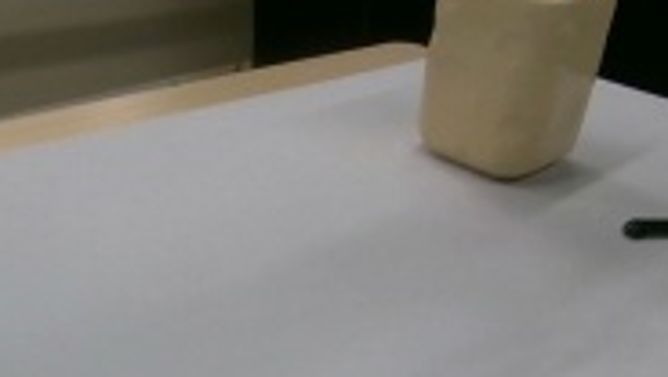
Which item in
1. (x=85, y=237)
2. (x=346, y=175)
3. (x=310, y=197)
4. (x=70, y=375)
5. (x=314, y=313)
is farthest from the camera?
(x=346, y=175)

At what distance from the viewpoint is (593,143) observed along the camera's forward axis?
0.576 m

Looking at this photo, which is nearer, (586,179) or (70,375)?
(70,375)

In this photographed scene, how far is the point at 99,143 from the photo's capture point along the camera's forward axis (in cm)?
49.9

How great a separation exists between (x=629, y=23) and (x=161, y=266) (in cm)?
87.2

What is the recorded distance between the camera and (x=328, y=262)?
393 millimetres

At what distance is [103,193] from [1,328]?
0.134 meters

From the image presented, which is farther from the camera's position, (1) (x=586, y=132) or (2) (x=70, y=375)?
(1) (x=586, y=132)

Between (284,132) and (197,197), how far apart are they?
0.390 ft

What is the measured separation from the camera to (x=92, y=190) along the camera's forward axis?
438 mm

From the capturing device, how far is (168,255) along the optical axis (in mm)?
382

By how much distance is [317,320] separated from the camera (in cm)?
34.7

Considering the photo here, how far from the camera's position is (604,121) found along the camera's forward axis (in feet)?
2.030

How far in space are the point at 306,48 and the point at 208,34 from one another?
457mm

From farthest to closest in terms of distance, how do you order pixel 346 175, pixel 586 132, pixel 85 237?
1. pixel 586 132
2. pixel 346 175
3. pixel 85 237

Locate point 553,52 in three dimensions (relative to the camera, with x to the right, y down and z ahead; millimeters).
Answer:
(119, -74, 466)

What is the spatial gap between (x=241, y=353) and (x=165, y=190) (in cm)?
15.7

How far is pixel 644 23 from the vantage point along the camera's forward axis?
3.486 ft

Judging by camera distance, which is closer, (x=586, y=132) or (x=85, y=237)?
(x=85, y=237)

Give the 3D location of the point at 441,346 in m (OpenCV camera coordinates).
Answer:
(0.045, 0.068, 0.341)

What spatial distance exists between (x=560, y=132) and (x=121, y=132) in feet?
0.912

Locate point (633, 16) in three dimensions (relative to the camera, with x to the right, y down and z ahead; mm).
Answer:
(370, -213, 1073)

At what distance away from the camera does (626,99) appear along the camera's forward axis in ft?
2.199
